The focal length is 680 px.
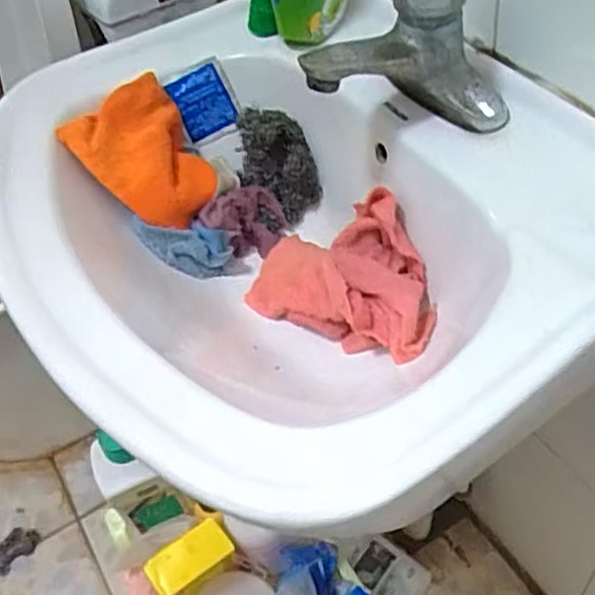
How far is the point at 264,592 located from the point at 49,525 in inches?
25.33

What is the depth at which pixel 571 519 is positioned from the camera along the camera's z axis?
816 mm

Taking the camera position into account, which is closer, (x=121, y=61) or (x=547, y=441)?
(x=121, y=61)

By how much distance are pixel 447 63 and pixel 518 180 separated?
0.098 m

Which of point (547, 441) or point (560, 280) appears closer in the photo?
point (560, 280)

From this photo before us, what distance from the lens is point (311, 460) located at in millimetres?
341

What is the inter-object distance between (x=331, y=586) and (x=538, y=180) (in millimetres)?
495

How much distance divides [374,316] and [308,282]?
0.208ft

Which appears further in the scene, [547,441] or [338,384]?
[547,441]

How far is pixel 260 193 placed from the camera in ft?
2.056

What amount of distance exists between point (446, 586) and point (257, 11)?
863mm

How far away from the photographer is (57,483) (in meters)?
1.264

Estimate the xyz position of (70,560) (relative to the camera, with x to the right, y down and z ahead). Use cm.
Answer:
(-37.3, 43.4, 115.7)

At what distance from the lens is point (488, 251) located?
450mm

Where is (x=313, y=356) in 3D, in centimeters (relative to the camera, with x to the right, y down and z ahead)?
(1.3, 4.7, 54.2)

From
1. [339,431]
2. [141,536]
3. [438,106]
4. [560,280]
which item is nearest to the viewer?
[339,431]

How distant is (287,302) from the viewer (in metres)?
0.557

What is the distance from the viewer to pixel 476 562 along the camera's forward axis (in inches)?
41.49

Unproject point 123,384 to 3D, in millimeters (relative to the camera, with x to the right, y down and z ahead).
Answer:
(-95, 48, 382)

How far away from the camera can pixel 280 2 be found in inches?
23.13

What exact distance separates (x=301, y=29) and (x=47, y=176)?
9.93 inches

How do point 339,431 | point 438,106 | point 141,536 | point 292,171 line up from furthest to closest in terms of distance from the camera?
1. point 141,536
2. point 292,171
3. point 438,106
4. point 339,431

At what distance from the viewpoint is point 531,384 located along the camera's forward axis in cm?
34.5
